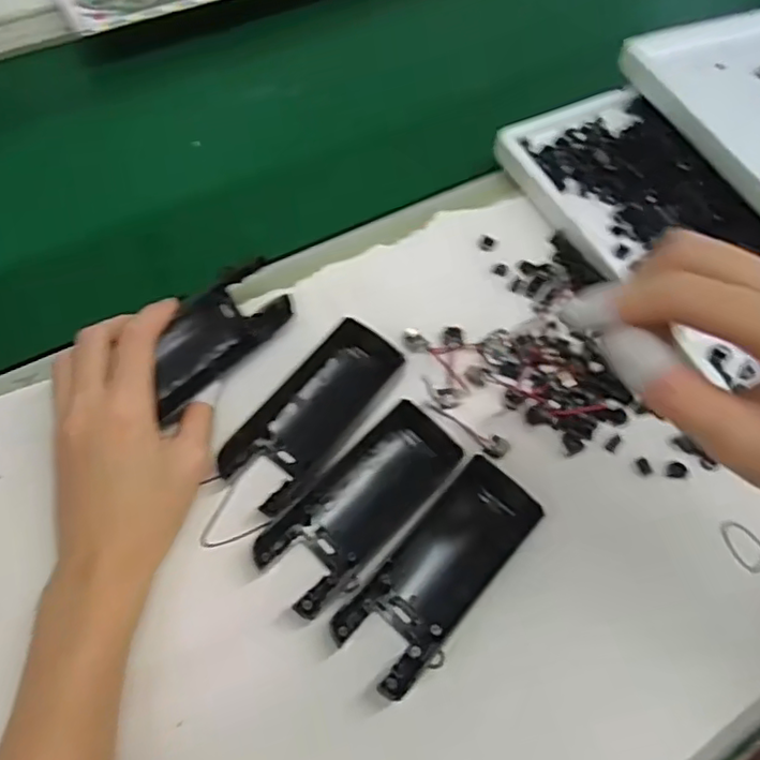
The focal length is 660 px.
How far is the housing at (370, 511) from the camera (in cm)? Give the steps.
Edges: (293, 609), (461, 448)
True size ≈ 11.5 cm
Apparent size = sqrt((461 - 293)^2 + (609 - 448)^2) = 233 px
Depth = focal length * true size / apparent size = 660 * 11.5 / 233 = 32.6 cm
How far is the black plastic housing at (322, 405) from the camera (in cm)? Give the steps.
Edges: (365, 326), (223, 479)
True size ≈ 11.1 cm
Apparent size = sqrt((365 - 223)^2 + (479 - 326)^2) = 209 px
Depth = focal length * true size / apparent size = 660 * 11.1 / 209 = 35.1 cm
